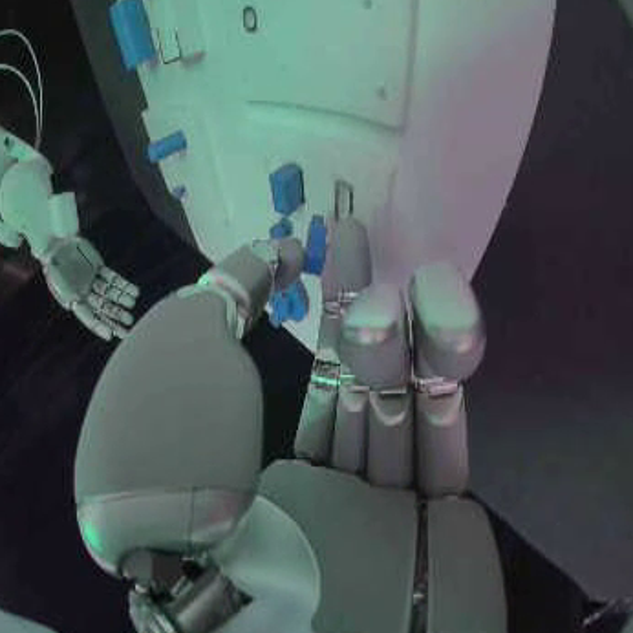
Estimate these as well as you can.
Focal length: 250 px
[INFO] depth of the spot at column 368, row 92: 9.1 cm
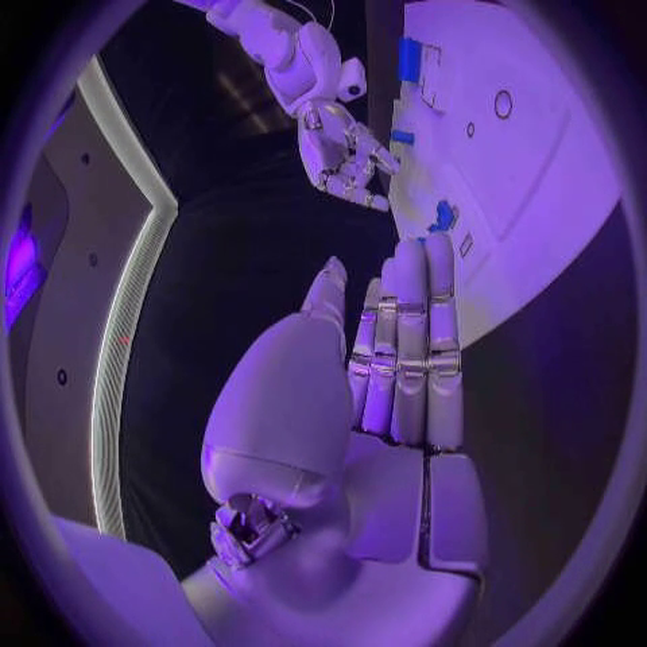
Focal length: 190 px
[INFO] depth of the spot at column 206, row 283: 88.5 cm
